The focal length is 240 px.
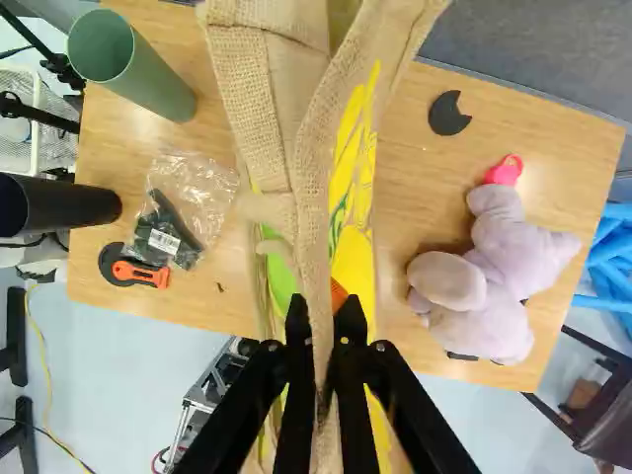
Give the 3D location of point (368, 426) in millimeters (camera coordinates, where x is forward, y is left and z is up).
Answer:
(90, -17, -68)

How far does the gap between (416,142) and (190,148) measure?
0.43 metres

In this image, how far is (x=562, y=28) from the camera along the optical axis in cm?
32.9

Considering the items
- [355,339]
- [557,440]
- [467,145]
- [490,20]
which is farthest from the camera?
[557,440]

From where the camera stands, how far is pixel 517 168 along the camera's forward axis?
44.9 centimetres

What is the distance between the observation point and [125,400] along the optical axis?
1.31 meters

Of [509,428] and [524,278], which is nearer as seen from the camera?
[524,278]

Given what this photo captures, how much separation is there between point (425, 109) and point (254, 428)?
1.724 ft

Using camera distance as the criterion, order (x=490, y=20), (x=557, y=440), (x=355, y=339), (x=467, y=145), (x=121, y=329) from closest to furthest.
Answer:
1. (x=355, y=339)
2. (x=490, y=20)
3. (x=467, y=145)
4. (x=121, y=329)
5. (x=557, y=440)

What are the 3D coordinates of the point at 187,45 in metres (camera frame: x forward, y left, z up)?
(0.419, 0.250, 0.362)

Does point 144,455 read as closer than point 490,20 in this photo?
No

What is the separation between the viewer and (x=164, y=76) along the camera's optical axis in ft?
1.09

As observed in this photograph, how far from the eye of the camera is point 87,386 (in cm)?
129.5

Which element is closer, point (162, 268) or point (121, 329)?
point (162, 268)

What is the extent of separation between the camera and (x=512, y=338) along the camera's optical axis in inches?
12.74

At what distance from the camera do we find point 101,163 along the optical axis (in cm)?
44.7

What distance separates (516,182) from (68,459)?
8.559ft

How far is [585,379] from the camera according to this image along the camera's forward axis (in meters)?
1.34

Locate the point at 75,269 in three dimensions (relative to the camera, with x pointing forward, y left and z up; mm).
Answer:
(477, 514, -48)

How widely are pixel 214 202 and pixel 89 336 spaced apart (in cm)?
143.8

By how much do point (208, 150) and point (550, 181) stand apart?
674 millimetres

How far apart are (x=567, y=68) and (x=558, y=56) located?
1.69 inches

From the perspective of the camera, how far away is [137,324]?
1242mm
